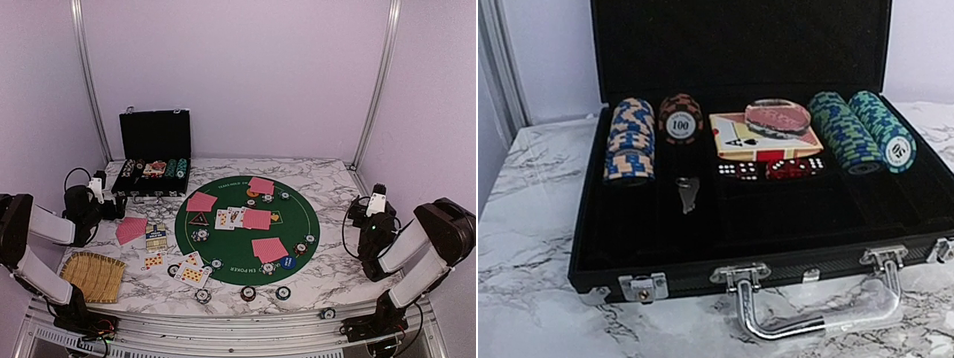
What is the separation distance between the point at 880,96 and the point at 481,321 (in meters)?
0.421

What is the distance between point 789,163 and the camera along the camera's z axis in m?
0.308

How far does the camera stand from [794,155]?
1.057 ft

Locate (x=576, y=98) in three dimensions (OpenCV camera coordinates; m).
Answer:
(-0.162, -0.096, 0.426)

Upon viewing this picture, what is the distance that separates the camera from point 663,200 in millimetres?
288

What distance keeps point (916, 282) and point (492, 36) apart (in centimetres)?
46.0

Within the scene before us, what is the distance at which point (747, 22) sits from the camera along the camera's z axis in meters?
0.343

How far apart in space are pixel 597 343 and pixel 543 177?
184mm

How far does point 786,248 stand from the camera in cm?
22.7

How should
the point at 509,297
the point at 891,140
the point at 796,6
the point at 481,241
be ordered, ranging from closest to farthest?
the point at 509,297
the point at 481,241
the point at 891,140
the point at 796,6

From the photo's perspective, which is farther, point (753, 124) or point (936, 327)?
point (753, 124)

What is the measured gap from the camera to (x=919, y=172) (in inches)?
12.27

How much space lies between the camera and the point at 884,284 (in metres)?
0.221

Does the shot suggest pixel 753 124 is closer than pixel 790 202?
No

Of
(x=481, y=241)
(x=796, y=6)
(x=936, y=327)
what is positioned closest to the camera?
(x=936, y=327)

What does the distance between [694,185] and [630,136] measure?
2.55 inches

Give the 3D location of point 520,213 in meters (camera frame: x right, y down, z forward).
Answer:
(-0.164, 0.027, 0.297)

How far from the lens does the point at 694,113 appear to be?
0.344 meters

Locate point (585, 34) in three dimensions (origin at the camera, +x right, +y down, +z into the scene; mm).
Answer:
(-139, -157, 381)

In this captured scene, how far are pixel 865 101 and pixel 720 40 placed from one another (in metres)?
0.152

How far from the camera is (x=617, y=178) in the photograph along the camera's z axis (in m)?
0.272

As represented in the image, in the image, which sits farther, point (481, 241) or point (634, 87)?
point (634, 87)

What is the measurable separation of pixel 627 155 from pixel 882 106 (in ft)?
0.791
